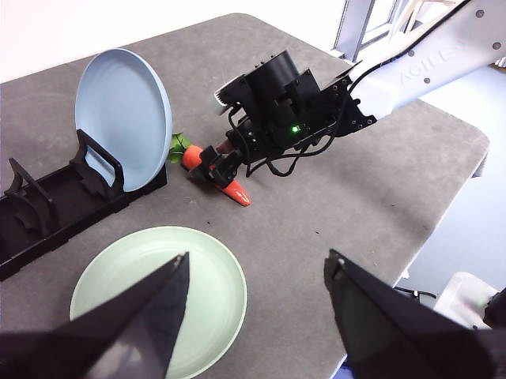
### How far ahead of the fingertips, along the approach axis, is the green plate at 215,313?
25.0 centimeters or so.

### Which way should the end effector shift to line up with the green plate at 215,313, left or right?
Left.

### Please tell me how far I should go up or down in the tool frame to center on the green plate at 215,313.
Offset is 22.2 centimeters down.

